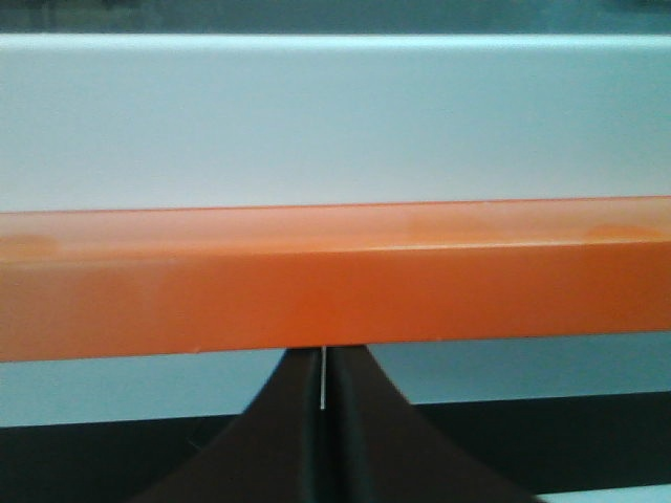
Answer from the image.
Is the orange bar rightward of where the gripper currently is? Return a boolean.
False
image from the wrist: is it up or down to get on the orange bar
Up
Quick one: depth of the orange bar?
About 0.097 m
